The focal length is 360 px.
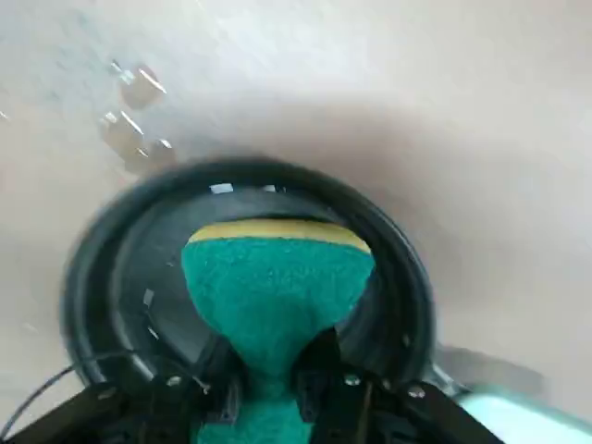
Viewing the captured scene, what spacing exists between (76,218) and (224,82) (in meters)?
0.098

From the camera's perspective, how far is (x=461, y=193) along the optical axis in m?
0.163

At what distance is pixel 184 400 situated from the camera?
92 mm

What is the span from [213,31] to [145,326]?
0.145 metres

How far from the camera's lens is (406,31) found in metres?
0.142

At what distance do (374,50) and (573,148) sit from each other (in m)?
0.097

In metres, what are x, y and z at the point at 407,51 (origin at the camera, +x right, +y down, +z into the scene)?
(0.044, -0.071, 0.144)

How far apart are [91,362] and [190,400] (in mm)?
104

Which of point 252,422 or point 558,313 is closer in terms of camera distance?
point 252,422

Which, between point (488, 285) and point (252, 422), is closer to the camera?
point (252, 422)

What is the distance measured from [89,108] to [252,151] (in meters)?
0.074

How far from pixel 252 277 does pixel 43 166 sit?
120 mm

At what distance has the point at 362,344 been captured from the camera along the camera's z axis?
0.604ft

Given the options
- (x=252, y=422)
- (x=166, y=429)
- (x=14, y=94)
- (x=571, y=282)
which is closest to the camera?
(x=166, y=429)

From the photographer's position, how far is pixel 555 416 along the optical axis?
0.151 meters

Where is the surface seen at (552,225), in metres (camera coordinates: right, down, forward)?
(0.119, 0.000, 0.166)

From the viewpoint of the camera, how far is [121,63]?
0.490 feet

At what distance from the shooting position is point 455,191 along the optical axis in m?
0.163

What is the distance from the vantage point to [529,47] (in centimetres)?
14.3

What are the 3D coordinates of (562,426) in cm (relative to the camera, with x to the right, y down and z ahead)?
(11.1, 8.4, 14.9)

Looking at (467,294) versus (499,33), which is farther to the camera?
(467,294)

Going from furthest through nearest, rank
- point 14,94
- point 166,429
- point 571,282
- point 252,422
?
point 571,282 → point 14,94 → point 252,422 → point 166,429

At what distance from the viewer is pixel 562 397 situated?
0.198 m
